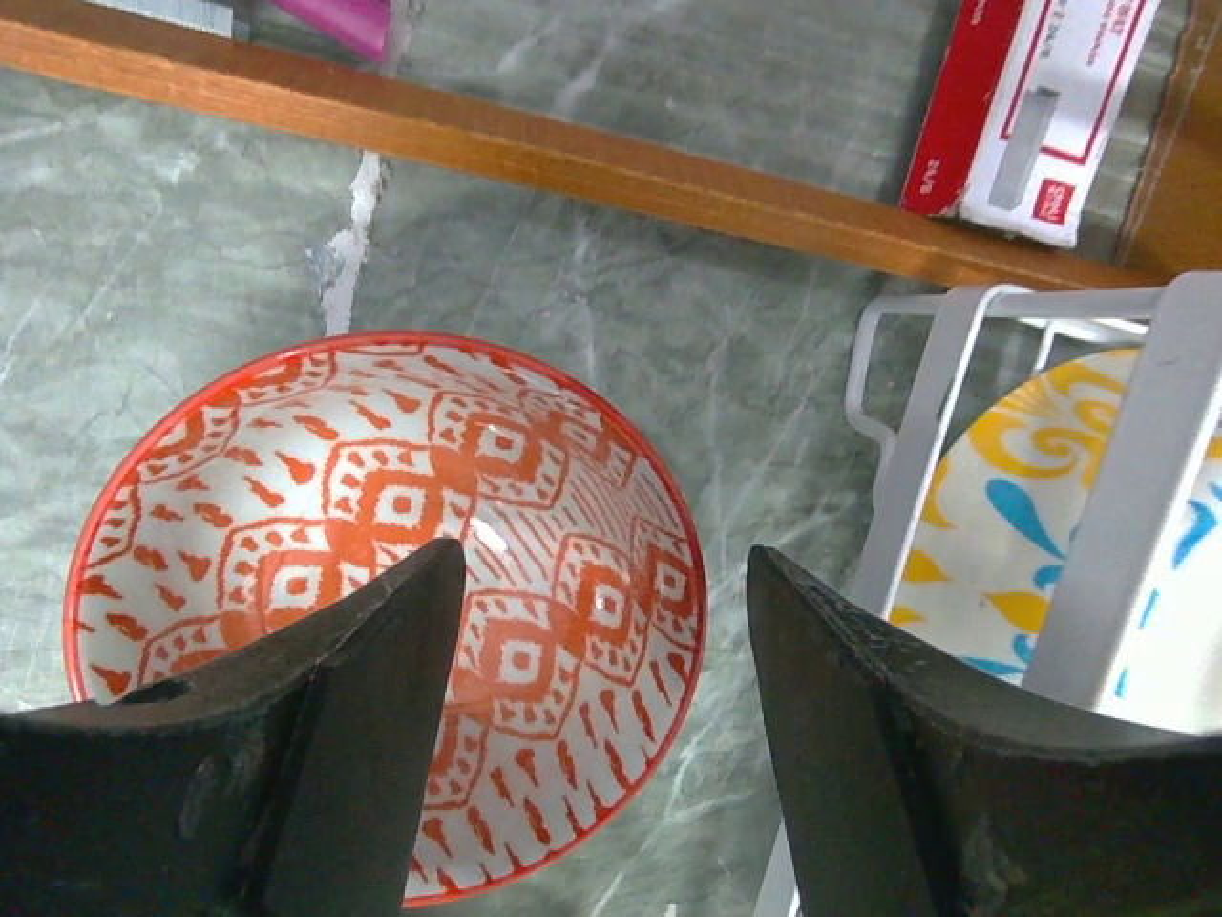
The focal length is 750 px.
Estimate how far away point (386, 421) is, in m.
0.17
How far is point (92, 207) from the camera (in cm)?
16.5
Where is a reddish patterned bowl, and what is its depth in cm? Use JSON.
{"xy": [289, 518], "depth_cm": 17.0}
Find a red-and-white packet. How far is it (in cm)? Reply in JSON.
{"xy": [1032, 98], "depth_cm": 17.8}
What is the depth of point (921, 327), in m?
0.21
